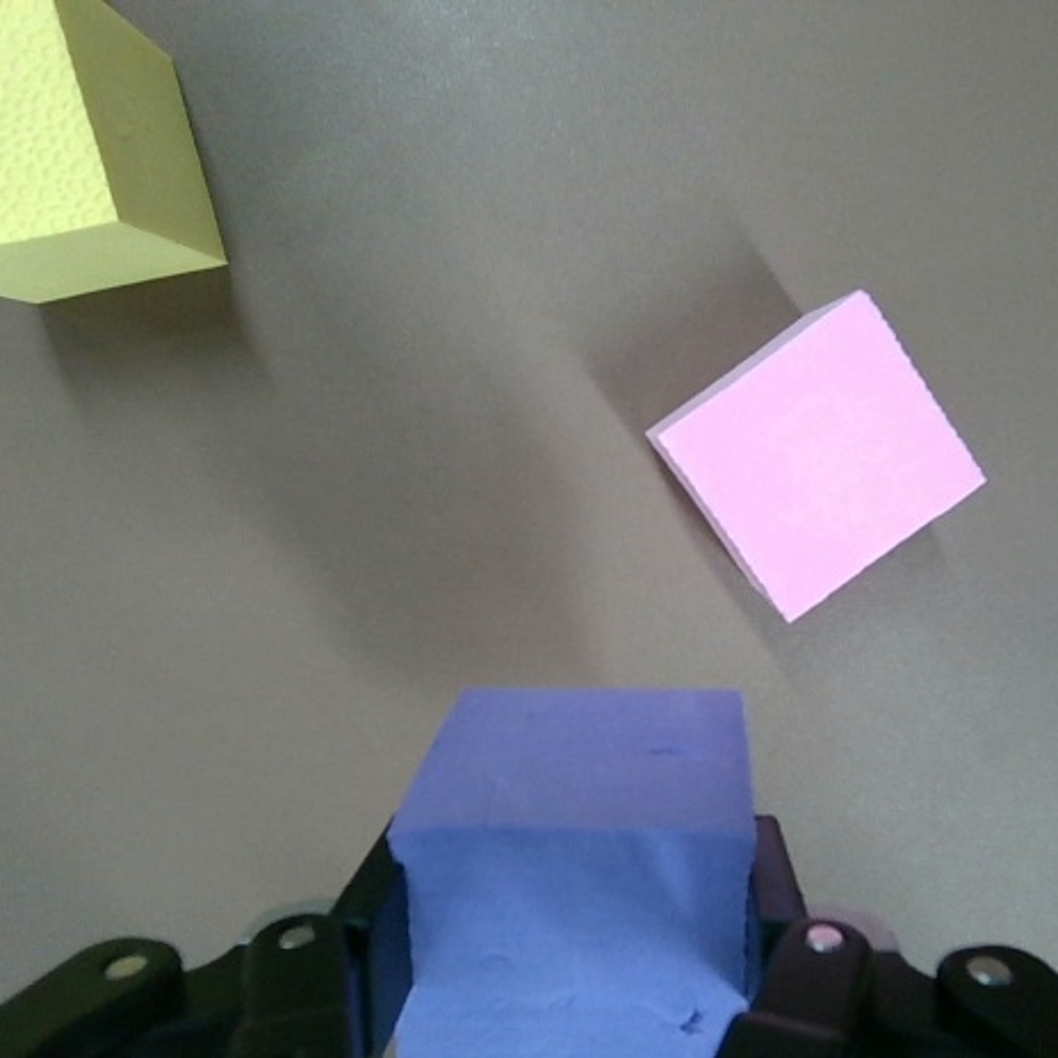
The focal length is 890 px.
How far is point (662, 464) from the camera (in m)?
0.281
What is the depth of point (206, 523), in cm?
27.9
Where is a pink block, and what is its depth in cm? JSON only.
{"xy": [822, 454], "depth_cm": 22.4}
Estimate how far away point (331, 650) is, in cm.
28.6
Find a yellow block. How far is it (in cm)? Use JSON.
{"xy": [51, 169], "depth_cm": 20.5}
